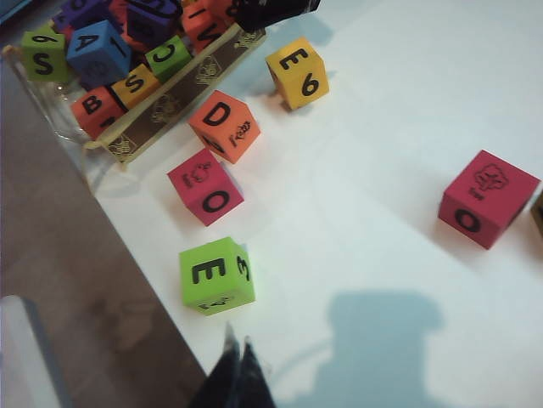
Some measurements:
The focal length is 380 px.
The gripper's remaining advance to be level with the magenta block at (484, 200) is 0.200 m.
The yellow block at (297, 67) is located 0.377 m from the end effector's fingertips.
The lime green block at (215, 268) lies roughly 0.248 m from the fingertips.
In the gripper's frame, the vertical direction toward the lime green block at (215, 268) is down.
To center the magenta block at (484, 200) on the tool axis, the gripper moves 0.167 m right and 0.075 m down.
